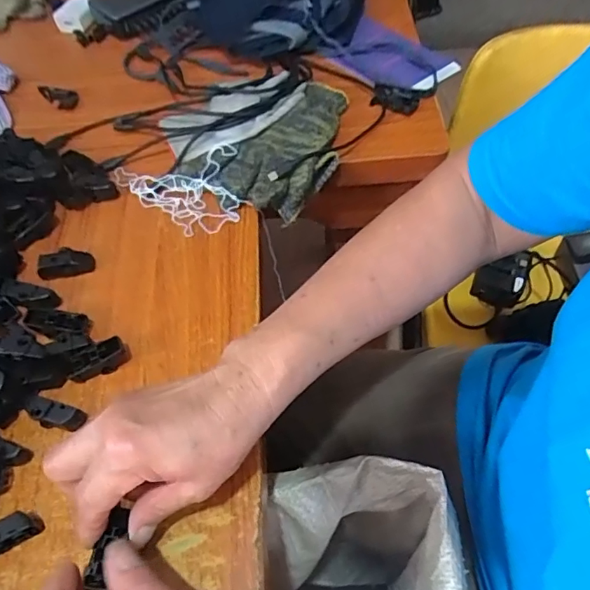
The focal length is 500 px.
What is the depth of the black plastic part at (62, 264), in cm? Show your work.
Opposite edges: (36, 267), (95, 259)
True size ≈ 5.2 cm
Apparent size = √((95 − 36)² + (267 − 259)²) = 60 px
Depth = focal length × true size / apparent size = 500 × 5.2 / 60 = 43.3 cm
